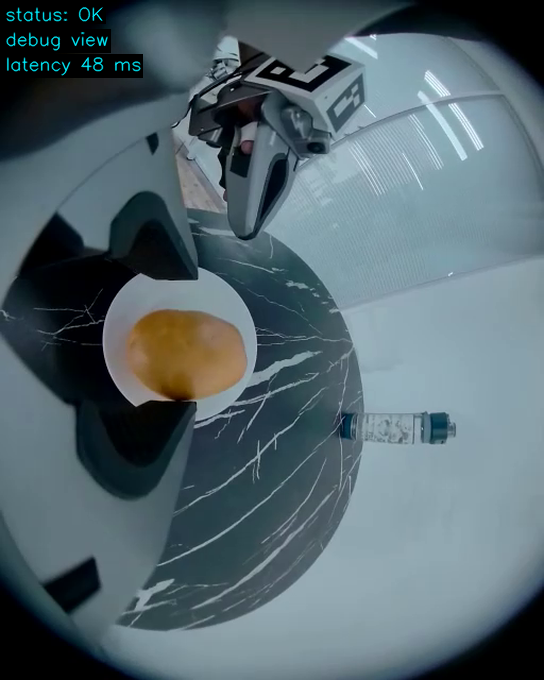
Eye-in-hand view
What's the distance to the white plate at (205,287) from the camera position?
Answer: Estimated at 16.5 centimetres.
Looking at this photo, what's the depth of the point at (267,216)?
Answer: Looks like 14.2 centimetres.
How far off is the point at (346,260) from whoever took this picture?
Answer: The camera is 103.9 centimetres from the point at (346,260).
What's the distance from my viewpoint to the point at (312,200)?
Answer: Somewhere near 90.1 centimetres.
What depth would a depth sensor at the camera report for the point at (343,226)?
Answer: Maybe 91.4 centimetres.
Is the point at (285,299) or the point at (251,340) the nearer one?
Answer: Should be the point at (251,340).
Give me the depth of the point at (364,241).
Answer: It's roughly 90.5 centimetres from the lens.
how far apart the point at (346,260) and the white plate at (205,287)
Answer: Close to 118.4 centimetres.
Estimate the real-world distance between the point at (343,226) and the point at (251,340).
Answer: 117.2 centimetres
